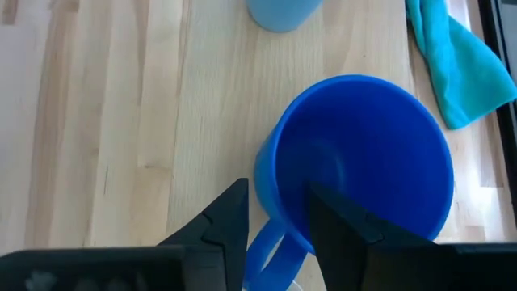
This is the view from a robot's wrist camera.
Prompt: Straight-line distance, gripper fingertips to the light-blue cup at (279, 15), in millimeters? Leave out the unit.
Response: 150

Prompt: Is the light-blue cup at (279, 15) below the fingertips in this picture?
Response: no

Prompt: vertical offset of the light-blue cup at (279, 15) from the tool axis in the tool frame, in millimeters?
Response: up by 78

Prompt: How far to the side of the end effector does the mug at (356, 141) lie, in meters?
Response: right by 0.051

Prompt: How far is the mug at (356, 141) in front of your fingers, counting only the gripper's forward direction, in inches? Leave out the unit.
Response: 2.3

